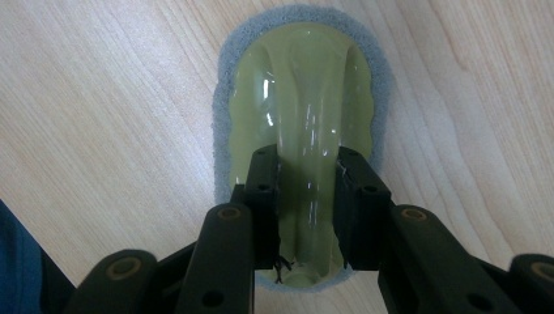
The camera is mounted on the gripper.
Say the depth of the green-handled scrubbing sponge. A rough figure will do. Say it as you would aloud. Four inches.
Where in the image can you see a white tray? White tray not found.
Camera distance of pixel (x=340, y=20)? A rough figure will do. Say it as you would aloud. Five inches.
